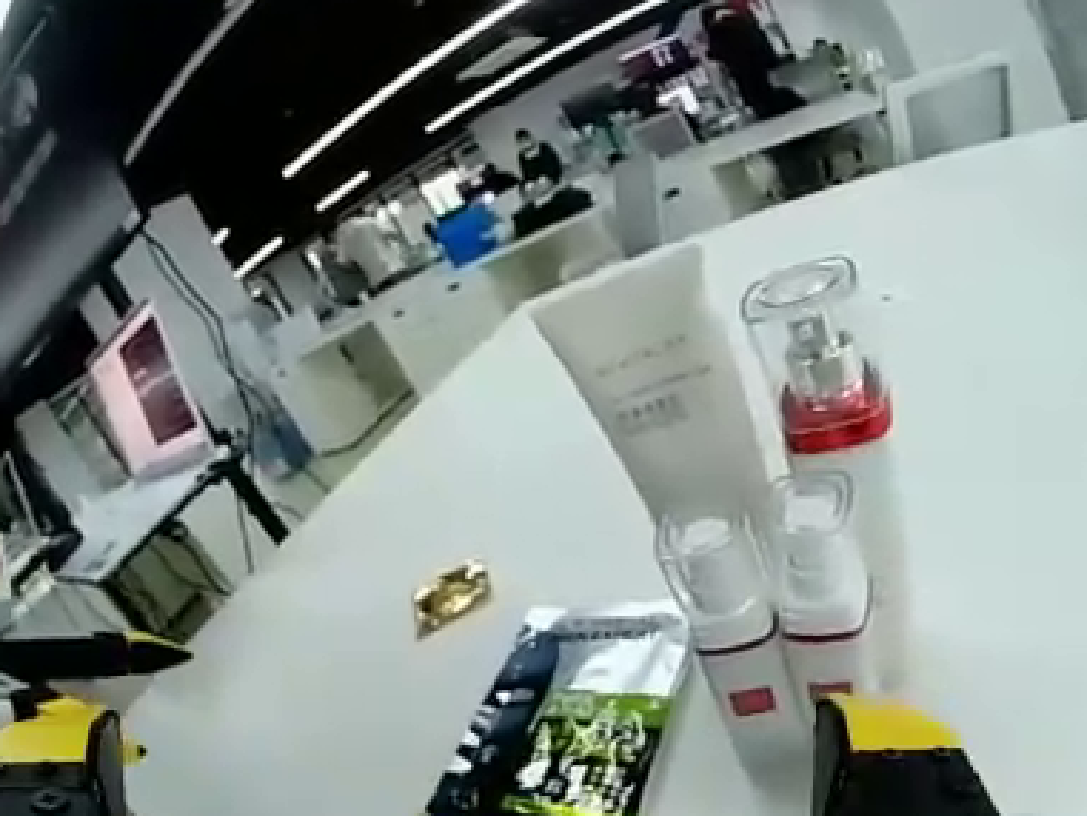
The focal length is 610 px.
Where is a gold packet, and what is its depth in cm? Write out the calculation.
Position in the image: (449, 600)
Edge pixels: (415, 613), (489, 576)
Size in the image = √((489 − 415)² + (613 − 576)²) = 83 px
True size ≈ 6.4 cm
Depth = focal length × true size ÷ size in the image = 610 × 6.4 ÷ 83 = 47.0 cm
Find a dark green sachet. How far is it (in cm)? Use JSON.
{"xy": [563, 734], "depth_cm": 26.7}
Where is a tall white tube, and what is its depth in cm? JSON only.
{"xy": [646, 403], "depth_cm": 19.5}
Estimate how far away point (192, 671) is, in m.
0.559
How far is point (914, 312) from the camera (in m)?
0.405
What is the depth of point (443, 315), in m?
2.985
